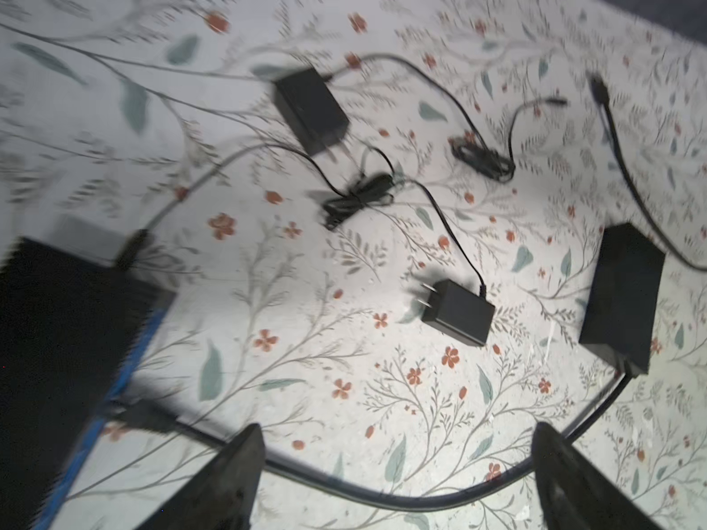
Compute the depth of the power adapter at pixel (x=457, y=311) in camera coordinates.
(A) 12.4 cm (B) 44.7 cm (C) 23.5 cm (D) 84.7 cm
(C) 23.5 cm

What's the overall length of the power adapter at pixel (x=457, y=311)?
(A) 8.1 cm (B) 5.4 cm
(B) 5.4 cm

